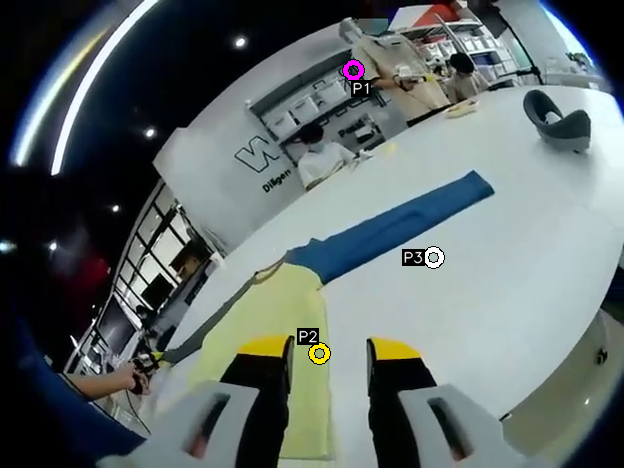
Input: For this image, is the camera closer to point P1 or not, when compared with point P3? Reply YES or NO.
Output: NO
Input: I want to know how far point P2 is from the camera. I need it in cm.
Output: 20.7 cm
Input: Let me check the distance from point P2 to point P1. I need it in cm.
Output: 324.5 cm
